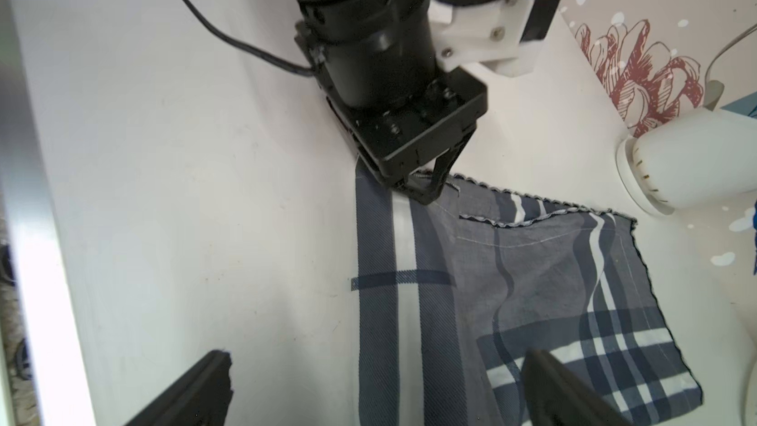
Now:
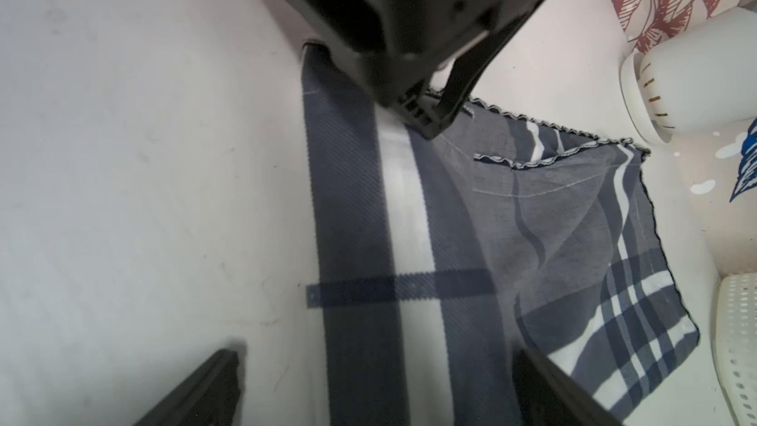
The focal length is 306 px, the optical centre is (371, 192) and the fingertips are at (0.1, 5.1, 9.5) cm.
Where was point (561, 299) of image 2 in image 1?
[532, 324]
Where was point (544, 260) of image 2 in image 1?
[515, 291]
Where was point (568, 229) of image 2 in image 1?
[537, 271]
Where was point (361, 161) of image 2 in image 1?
[382, 213]
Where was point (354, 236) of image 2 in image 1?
[377, 251]
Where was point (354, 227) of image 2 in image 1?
[377, 246]
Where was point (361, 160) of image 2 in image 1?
[382, 212]
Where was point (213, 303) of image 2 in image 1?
[306, 281]
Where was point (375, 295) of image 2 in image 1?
[386, 281]
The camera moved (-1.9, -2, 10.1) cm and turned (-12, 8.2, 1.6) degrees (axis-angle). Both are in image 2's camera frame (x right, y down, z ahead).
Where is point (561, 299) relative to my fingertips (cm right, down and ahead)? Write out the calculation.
In image 1: (532, 324)
Lens distortion: small
Without the rotation = (532, 324) rotated by (12, -8.2, -1.6) degrees = (474, 245)
Shift in x = 474 - 561 = -87 px
Pixels from centre = 474 - 371 = 103 px
Depth = (focal length * move right - pixels from centre * move ahead) / shift = (306 * (-1.9) - 103 * 10.1) / (-87) = (-581.4 - 1040.3) / (-87) = -1621.7 / (-87) = 18.6 cm
Right of the camera ≈ 11.6 cm
Down from the camera ≈ 6.1 cm
Offset = (right, down, depth) - fingertips = (11.6, 6.1, 18.6) - (0.1, 5.1, 9.5) = (11.5, 1.0, 9.1) cm
Would the fingertips close on that exact spot? no
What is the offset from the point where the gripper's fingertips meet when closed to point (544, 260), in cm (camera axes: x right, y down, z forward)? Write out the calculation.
In image 1: (515, 291)
Lens distortion: small
Without the rotation = (515, 291) rotated by (12, -8.2, -1.6) degrees = (461, 217)
Shift in x = 461 - 544 = -83 px
Pixels from centre = 461 - 371 = 90 px
Depth = (focal length * move right - pixels from centre * move ahead) / shift = (306 * (-1.9) - 90 * 10.1) / (-83) = (-581.4 - 909) / (-83) = -1490.4 / (-83) = 18.0 cm
Right of the camera ≈ 10.3 cm
Down from the camera ≈ 3.8 cm
Offset = (right, down, depth) - fingertips = (10.3, 3.8, 18.0) - (0.1, 5.1, 9.5) = (10.2, -1.3, 8.5) cm
Would the fingertips close on that exact spot? no
